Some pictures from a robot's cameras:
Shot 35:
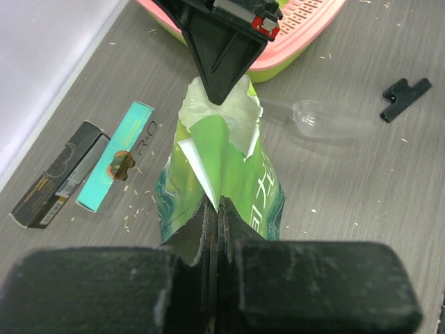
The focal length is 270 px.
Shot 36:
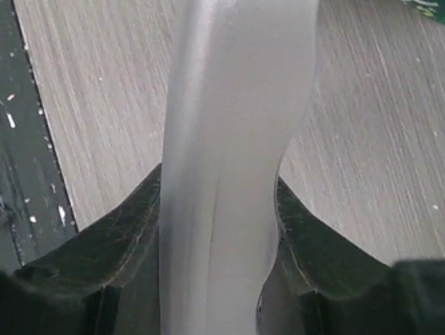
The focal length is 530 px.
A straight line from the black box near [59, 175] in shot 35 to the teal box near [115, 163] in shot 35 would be 9.3 cm long.
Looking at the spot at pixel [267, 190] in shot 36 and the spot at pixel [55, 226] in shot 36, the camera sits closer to the spot at pixel [267, 190] in shot 36.
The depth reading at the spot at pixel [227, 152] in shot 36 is 11.2 cm.
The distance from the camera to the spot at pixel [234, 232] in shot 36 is 11.9 cm.
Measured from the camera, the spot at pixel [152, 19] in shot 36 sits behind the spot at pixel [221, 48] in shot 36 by 32.0 cm.
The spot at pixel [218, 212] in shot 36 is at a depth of 11.9 cm.
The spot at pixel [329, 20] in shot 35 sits 41.9 cm from the camera.
